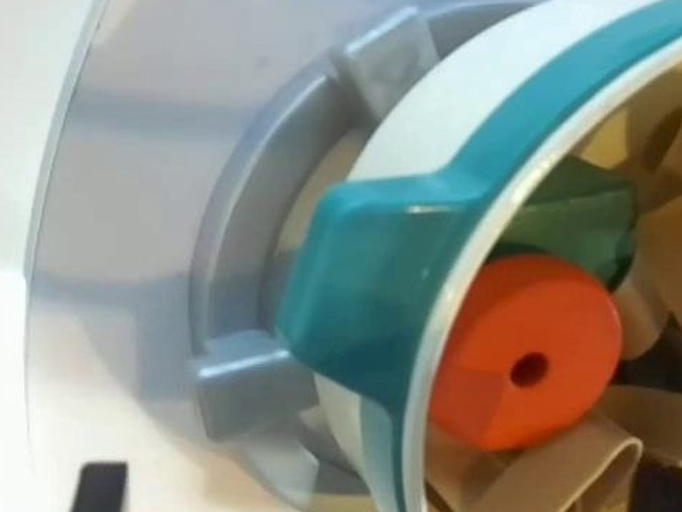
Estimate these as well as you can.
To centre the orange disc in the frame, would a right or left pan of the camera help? Right.
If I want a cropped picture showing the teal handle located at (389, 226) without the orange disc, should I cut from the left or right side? Right.
